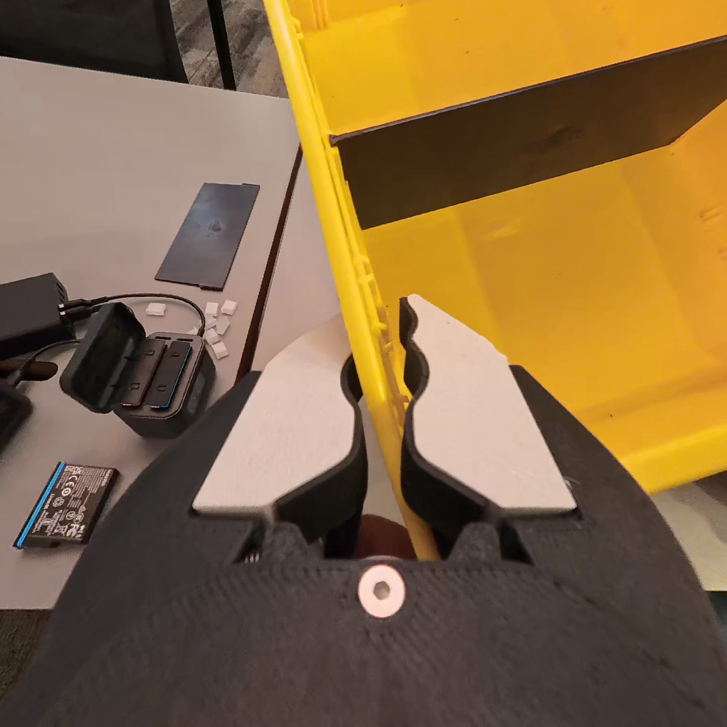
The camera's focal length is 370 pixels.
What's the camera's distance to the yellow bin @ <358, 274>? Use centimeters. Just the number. 10.3
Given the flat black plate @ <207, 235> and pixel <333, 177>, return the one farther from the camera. flat black plate @ <207, 235>
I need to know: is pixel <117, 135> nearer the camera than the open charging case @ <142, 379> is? nope
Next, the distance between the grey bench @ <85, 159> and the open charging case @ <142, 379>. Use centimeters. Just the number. 41.5
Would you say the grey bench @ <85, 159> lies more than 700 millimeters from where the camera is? nope
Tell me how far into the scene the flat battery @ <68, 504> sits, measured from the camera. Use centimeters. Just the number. 28.6
